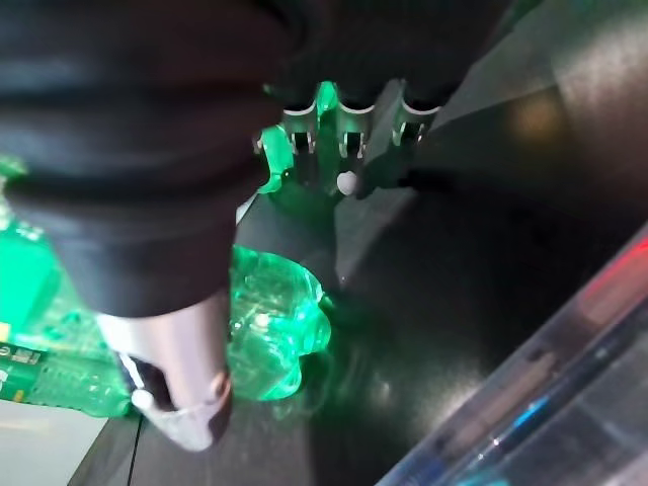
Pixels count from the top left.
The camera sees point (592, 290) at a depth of 0.085 metres.
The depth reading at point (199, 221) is 0.060 metres.
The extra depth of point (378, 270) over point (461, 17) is 0.078 metres.
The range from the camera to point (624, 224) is 0.085 metres.
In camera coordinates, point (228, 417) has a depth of 0.106 metres.
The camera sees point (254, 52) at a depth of 0.051 metres.
